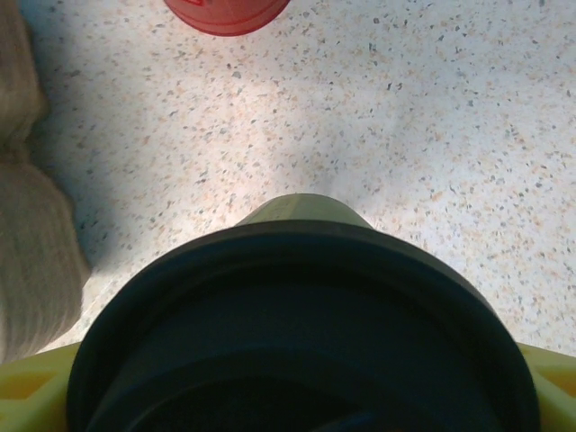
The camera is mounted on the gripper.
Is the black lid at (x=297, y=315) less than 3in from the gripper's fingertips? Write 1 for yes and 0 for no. 1
